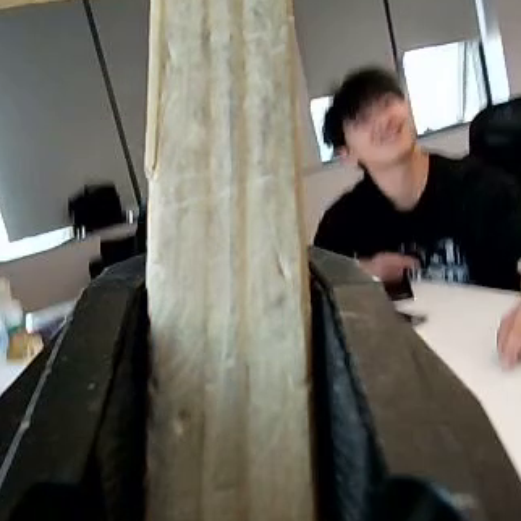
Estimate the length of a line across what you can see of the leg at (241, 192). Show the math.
Physical size ≈ 2.4 cm
Edge pixels: (149, 192), (301, 192)
Apparent size = 301 - 149 = 152 px
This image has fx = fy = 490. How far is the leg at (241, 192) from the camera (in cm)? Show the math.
Distance from the camera = focal length * physical size / apparent size = 490 * 2.4 / 152 = 7.7 cm
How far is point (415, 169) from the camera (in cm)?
106.5
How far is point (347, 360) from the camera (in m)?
0.059
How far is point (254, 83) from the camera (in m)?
0.080
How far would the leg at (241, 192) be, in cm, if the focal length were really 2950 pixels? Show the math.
Distance from the camera = focal length * physical size / apparent size = 2950 * 2.4 / 152 = 46.6 cm
